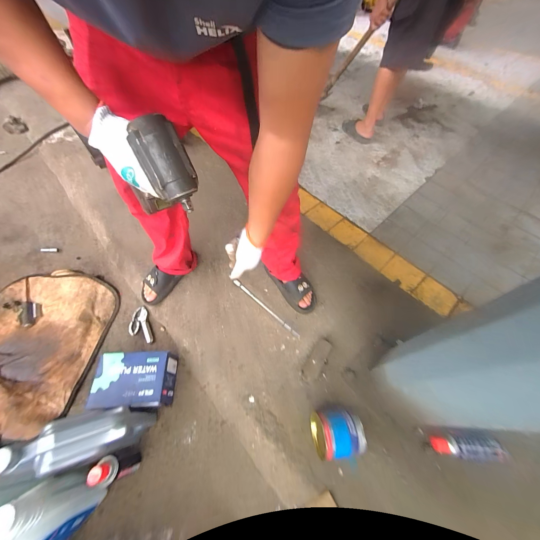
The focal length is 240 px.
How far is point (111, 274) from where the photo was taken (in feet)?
3.417

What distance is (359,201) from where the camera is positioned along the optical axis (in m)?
1.290

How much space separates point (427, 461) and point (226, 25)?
1040mm

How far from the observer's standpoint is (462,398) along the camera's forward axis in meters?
0.531

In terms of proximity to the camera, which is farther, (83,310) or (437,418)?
(83,310)

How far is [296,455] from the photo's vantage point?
2.249ft

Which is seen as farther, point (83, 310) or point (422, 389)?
point (83, 310)

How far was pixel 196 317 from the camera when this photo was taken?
90.3 cm

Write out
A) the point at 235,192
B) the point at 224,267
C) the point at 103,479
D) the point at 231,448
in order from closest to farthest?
the point at 103,479 → the point at 231,448 → the point at 224,267 → the point at 235,192

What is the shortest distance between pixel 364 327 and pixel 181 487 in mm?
780

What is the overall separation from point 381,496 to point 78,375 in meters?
1.029

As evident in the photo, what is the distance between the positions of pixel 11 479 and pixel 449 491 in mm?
1113

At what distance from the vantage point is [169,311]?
922mm

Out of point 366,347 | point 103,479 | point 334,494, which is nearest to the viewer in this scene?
point 103,479

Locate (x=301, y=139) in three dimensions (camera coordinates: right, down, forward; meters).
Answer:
(0.047, -0.193, 0.348)

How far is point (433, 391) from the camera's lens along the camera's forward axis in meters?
0.599

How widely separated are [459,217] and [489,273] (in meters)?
0.309

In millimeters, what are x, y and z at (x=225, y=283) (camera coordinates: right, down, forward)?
(-188, 55, 990)

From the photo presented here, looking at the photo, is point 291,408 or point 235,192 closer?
point 291,408

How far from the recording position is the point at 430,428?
0.712 m

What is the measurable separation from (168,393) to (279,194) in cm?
73.8

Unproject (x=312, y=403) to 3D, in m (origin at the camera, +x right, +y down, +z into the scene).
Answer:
(0.139, 0.434, 0.765)

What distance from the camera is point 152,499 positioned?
0.681m
